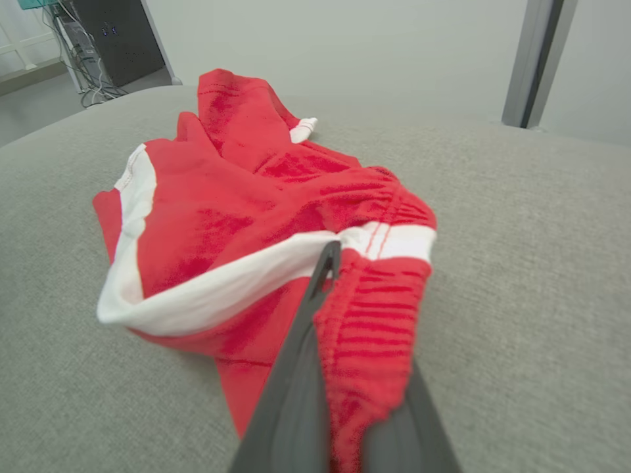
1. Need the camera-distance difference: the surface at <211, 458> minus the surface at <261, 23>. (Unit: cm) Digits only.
-61
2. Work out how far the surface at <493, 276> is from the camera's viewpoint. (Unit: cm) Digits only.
16
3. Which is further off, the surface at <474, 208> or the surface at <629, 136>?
surface at <629, 136>
